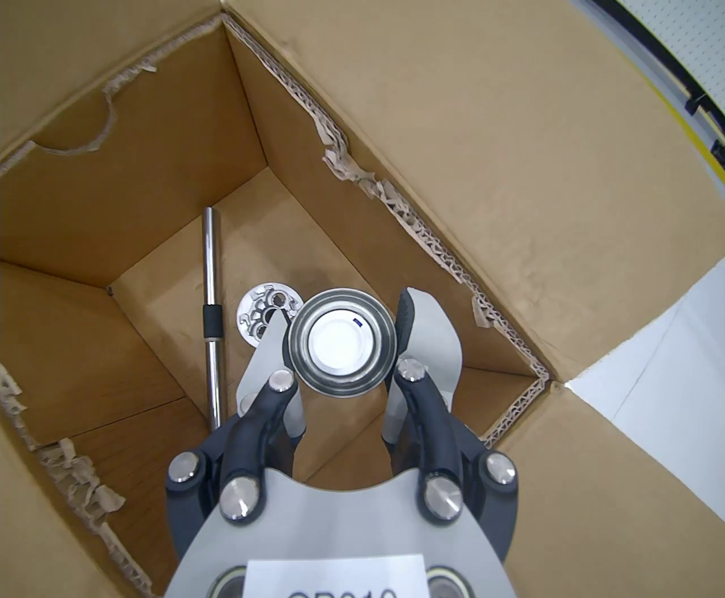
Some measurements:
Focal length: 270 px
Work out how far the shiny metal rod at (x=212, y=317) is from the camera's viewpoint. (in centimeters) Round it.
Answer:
26
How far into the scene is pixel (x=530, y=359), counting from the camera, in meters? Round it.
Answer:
0.15
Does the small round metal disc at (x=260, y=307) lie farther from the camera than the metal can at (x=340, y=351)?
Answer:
yes
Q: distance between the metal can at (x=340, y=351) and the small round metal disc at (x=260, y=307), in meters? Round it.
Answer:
0.15
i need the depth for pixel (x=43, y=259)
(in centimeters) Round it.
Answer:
20
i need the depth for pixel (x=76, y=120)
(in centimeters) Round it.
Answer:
15
